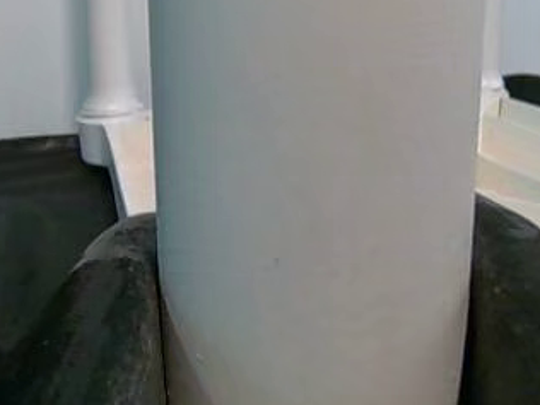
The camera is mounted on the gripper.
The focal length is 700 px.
Query: What distance is the spot at pixel (221, 120) from the camera at?
a: 2 in
b: 3 in
c: 1 in
Result: b
Query: What distance is the spot at pixel (142, 404) from the camera at?
a: 5 in
b: 3 in
Result: b
Query: What distance is the spot at pixel (376, 139) from the camera at?
a: 1 in
b: 3 in
Result: b
Query: What distance is the spot at pixel (185, 340) from the camera at?
a: 2 in
b: 3 in
Result: b
Query: What distance is the spot at pixel (38, 53) from the camera at?
a: 87 in
b: 24 in
c: 46 in
d: 165 in
Result: b
